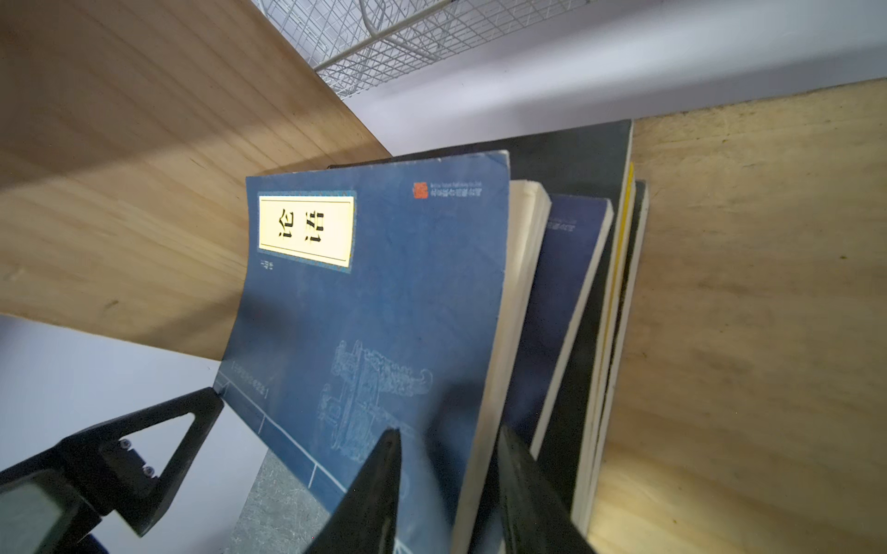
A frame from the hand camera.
Operator: Calculate the tool-frame translation, excluding approach, that aligns the gripper with the black book @ (575, 143). Report lengths in inches.
Robot: right by 2.2; up by 2.8
Operator: If we only count the gripper's forward direction, how far is the black book @ (575, 143) from the fingertips, in inches? Digits only.
Robot: 3.2
